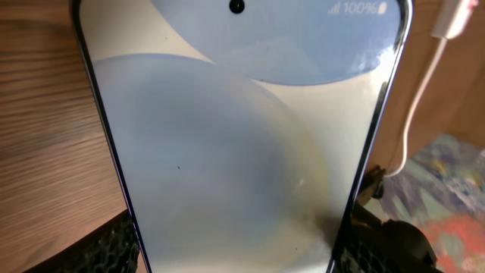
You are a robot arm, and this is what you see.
Query: For the fingers to point straight at the phone @ (241, 84), how much horizontal and vertical travel is needed?
A. 1 millimeter to the right, 56 millimeters down B. 1 millimeter to the right, 56 millimeters up
Result: B
Query: At what distance from the camera does the phone @ (241, 84) appear?
A. 98 millimeters B. 152 millimeters C. 63 millimeters D. 236 millimeters
Result: C
